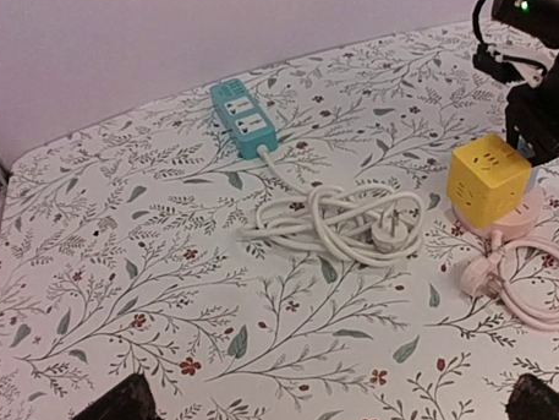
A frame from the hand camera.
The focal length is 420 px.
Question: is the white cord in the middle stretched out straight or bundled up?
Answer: most of it is bundled up in loose loops.

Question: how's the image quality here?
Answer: it's a bit soft and grainy, but the main things are still easy to make out.

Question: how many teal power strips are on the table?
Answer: just one

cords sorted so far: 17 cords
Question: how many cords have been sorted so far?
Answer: 17 cords

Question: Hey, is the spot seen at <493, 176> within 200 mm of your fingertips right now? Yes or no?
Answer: no

